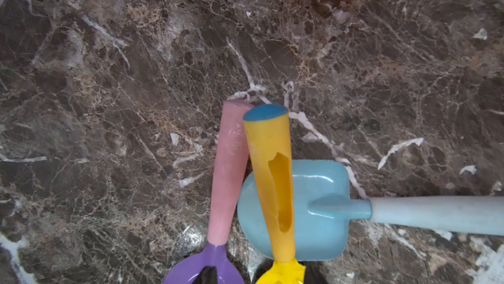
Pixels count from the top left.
If I exchange the positions of the pale blue shovel at pixel (492, 215) and the purple shovel at pixel (231, 159), which way does the purple shovel at pixel (231, 159) travel in this photo, left or right?
Right.

If the image were rotated by 180 degrees, would the purple shovel at pixel (231, 159) lie to the right or left of the pale blue shovel at pixel (492, 215)?
Right.

